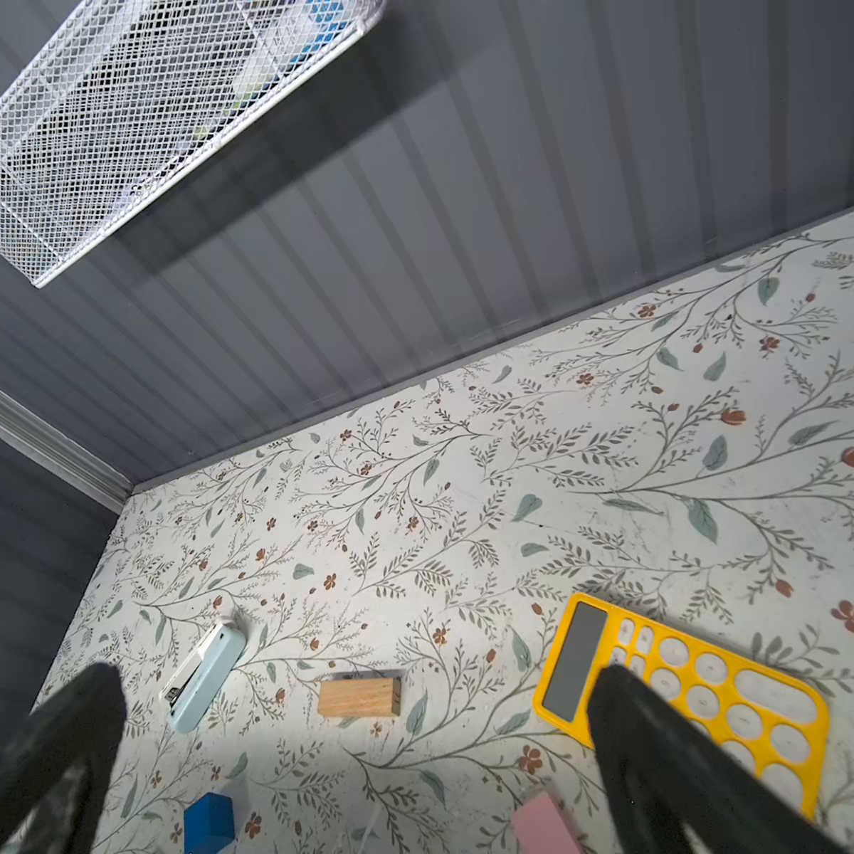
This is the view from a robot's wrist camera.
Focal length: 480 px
**Question:** Split the photo with one vertical cut so the yellow calculator and the dark blue cube at (208, 820) land in different parts: is the dark blue cube at (208, 820) in the left or right part?
**Answer:** left

**Question:** Which way do you tap the yellow calculator, left or right in this view, to open the gap between it and the dark blue cube at (208, 820)?
**Answer:** right

**Question:** If the dark blue cube at (208, 820) were picked up and set down right beside the yellow calculator, would it have moved mostly away from the camera or toward the camera?
**Answer:** toward the camera

